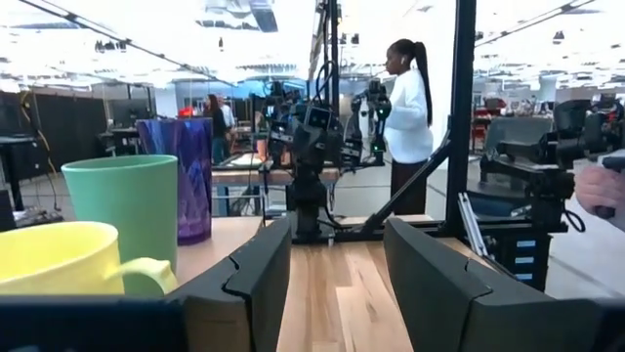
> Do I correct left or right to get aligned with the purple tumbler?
Left, as far as I can tell.
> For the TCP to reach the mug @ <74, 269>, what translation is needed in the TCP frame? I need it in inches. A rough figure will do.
5in left, 2in down and 1in forward to get there.
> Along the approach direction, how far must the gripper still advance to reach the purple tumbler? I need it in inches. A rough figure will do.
11in forward.
